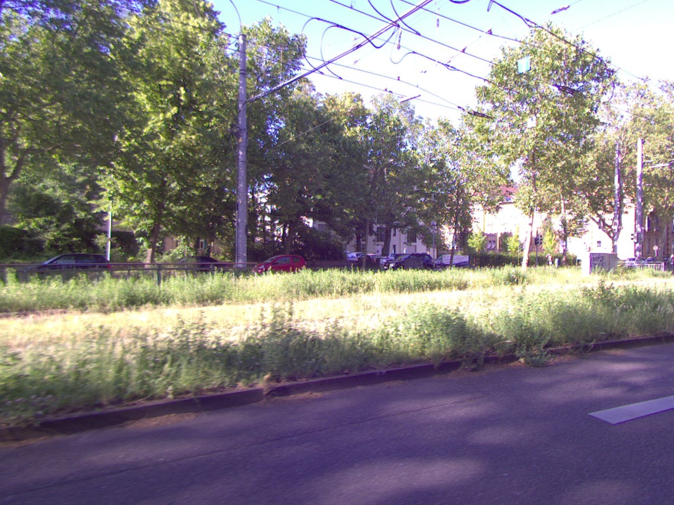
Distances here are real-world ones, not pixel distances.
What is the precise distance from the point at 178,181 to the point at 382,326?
90.2ft

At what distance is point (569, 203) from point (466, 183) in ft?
57.3

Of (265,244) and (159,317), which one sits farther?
(265,244)

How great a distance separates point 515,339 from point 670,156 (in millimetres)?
57159

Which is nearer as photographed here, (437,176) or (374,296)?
(374,296)

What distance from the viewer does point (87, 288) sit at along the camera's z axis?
433 inches

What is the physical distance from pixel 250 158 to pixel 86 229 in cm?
2229

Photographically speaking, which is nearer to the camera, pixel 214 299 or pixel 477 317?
pixel 477 317

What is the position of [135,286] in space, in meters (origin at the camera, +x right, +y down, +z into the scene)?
(-4.62, 0.75, 10.83)

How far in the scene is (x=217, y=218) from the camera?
36.2 metres

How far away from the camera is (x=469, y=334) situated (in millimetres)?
5905

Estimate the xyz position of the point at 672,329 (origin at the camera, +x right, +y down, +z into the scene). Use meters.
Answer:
(5.52, 1.22, 7.03)

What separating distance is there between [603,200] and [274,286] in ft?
143

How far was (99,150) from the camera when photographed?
18913 millimetres

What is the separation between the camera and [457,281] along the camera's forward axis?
1611 cm

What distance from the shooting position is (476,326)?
19.5ft

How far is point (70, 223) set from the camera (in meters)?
36.0

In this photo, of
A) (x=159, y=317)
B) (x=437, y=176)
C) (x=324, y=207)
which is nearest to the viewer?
(x=159, y=317)

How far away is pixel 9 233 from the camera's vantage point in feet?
113

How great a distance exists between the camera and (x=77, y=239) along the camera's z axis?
35.5 meters

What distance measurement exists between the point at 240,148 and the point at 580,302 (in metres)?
19.1

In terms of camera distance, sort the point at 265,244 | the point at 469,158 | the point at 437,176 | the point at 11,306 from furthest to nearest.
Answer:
the point at 265,244 → the point at 437,176 → the point at 469,158 → the point at 11,306

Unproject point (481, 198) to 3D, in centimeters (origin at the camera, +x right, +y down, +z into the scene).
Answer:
(957, -344, 2921)
